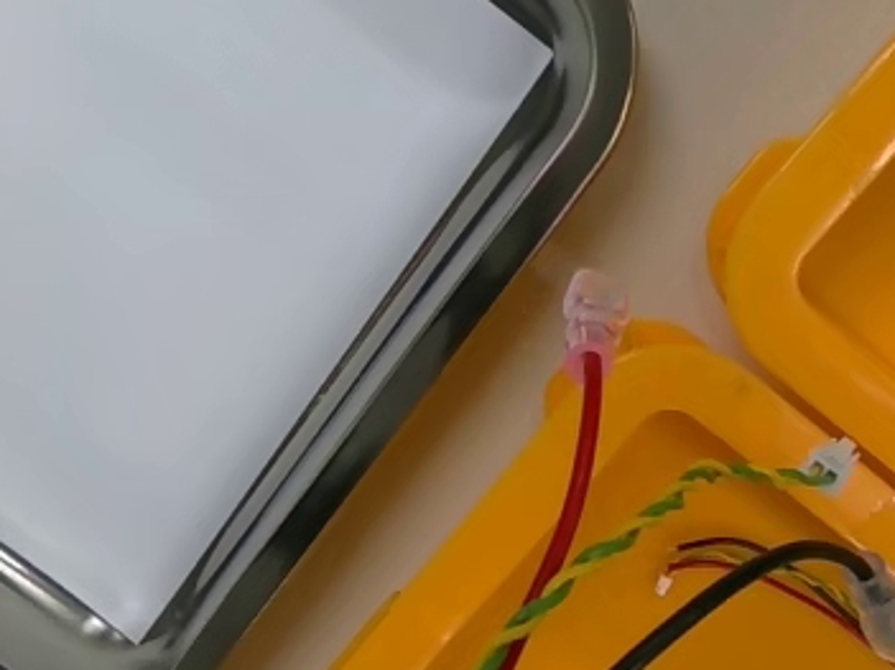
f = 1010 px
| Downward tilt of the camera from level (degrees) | 78° |
